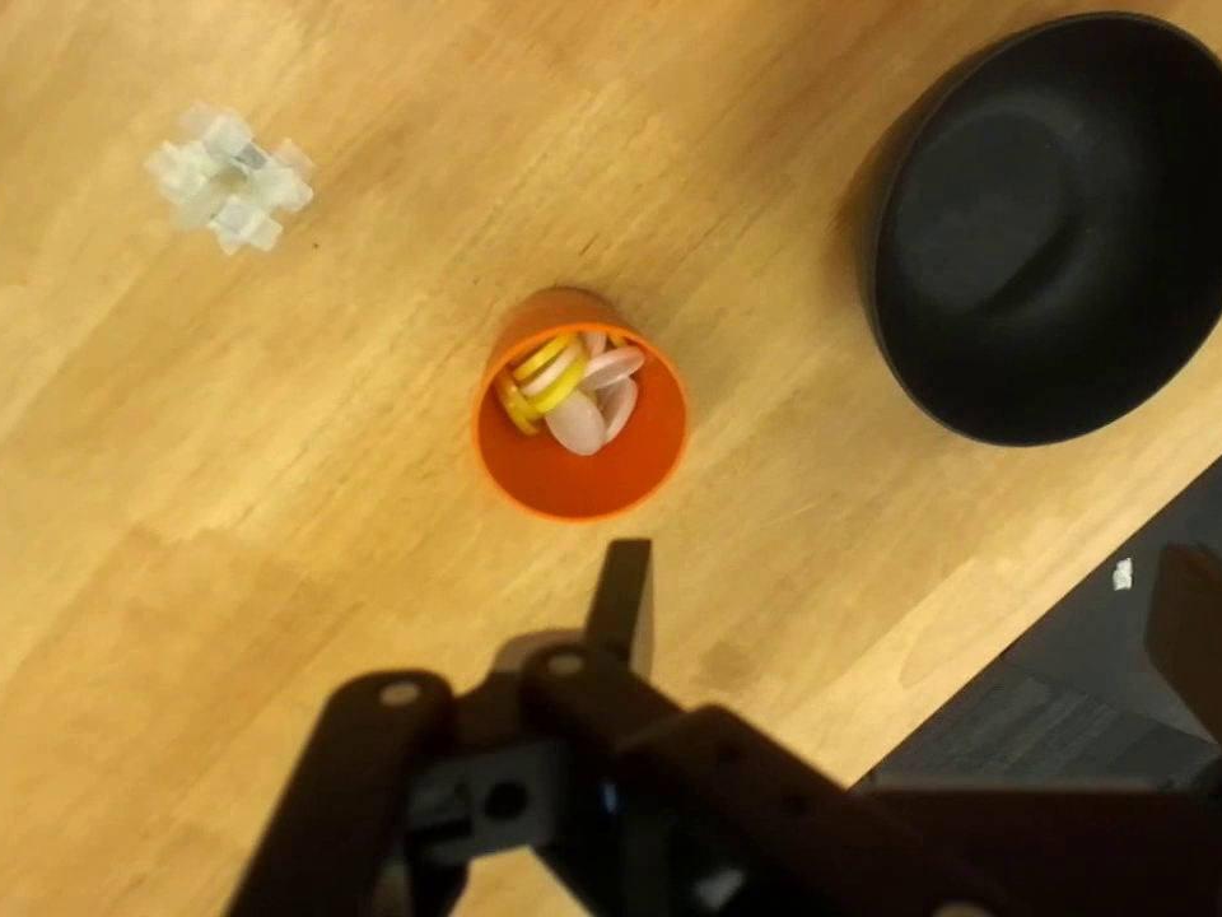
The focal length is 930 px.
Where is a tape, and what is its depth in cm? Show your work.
Position in the image: (229, 178)
Edge pixels: (201, 229), (255, 138)
Size in the image = √((255 - 201)² + (229 - 138)²) = 106 px
Physical size ≈ 4.0 cm
Distance from the camera = focal length · physical size / size in the image = 930 · 4.0 / 106 = 35.1 cm
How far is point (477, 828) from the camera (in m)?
0.114
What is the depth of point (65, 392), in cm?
36.6
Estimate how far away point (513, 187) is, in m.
0.371
